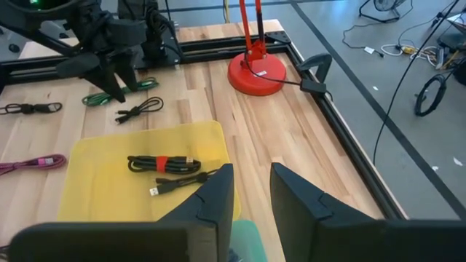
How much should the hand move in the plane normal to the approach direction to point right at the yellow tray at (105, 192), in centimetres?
You'd move 23.1 cm to the left and 18.8 cm down.

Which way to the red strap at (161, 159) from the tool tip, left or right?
Looks like left.

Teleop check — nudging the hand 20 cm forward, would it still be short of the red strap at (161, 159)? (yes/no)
yes

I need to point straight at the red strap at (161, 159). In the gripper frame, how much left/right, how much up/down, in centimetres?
The sideways and vertical offset from the gripper's axis to the red strap at (161, 159) is 13.7 cm to the left and 13.9 cm down.

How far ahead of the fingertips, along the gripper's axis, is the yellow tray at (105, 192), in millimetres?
253 mm ahead.

